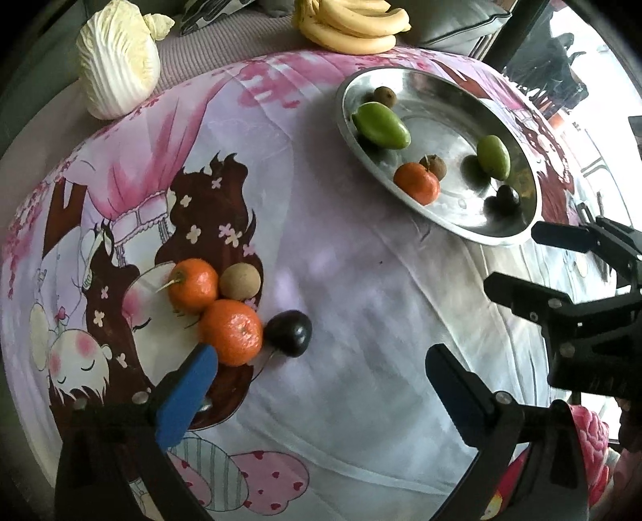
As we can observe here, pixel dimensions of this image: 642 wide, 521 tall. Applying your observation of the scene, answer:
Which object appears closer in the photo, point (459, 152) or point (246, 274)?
point (246, 274)

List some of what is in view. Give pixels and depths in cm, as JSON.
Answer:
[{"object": "dark plum", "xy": [290, 332], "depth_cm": 14.7}, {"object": "cloth", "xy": [361, 320], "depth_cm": 16.7}, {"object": "brown longan", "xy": [240, 283], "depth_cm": 15.2}]

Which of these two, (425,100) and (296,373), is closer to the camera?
(296,373)

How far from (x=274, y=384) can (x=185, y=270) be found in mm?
95

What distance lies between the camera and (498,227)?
0.626ft

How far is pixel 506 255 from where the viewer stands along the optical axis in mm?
190

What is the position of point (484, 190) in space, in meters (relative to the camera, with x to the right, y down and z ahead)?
(0.174, -0.090, 0.207)

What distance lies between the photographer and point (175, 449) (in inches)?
5.17

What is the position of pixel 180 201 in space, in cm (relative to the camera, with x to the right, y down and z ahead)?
(-11.5, -6.1, 17.4)

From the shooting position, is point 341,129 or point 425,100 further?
point 425,100

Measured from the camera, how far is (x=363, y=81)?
0.20 meters

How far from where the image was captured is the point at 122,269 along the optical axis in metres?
0.15

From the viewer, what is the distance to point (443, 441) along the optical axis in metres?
0.15

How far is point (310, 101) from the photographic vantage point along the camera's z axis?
20.5 centimetres

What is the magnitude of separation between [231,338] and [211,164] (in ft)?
0.48

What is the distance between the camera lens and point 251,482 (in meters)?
0.13

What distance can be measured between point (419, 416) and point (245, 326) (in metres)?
0.14

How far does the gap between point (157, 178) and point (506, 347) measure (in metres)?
0.35
